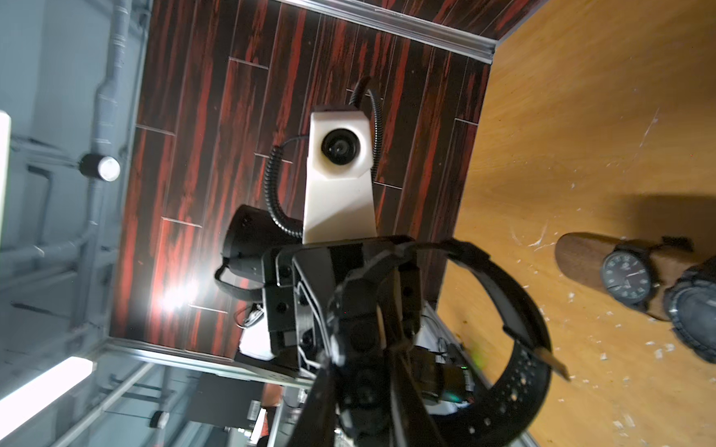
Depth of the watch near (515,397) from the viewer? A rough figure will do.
about 10 centimetres

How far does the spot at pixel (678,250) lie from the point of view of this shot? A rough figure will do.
about 21 centimetres

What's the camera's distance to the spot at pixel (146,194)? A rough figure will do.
about 77 centimetres

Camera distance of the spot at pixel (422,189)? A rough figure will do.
about 84 centimetres

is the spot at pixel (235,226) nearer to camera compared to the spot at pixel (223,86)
yes

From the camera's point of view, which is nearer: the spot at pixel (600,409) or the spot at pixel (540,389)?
the spot at pixel (540,389)

